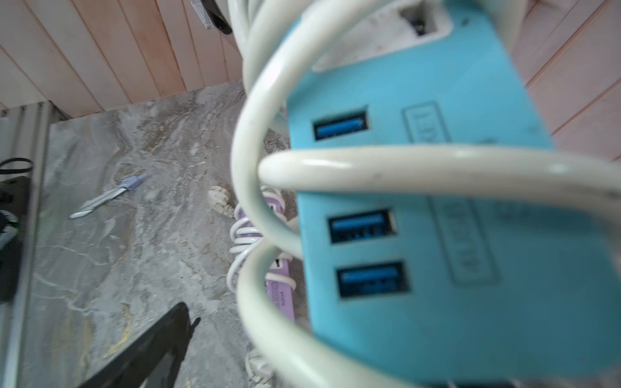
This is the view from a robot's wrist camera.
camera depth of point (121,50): 46.3 cm.
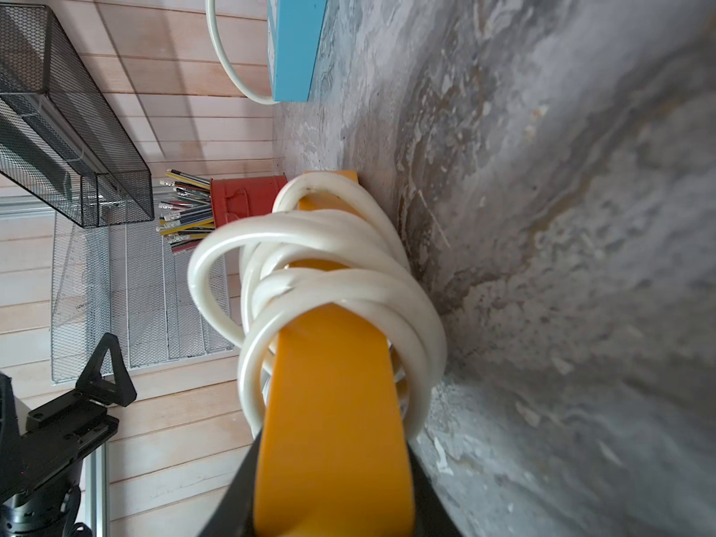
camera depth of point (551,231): 7.2 cm.
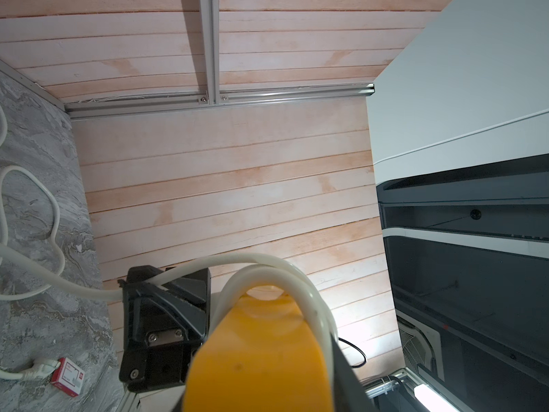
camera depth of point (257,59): 59.5 cm.
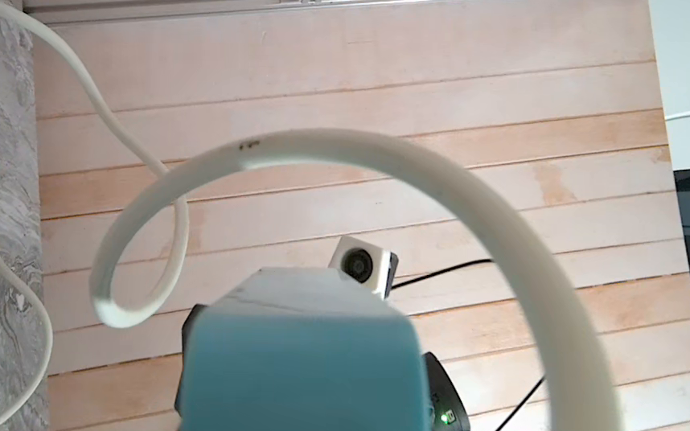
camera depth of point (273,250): 74.9 cm.
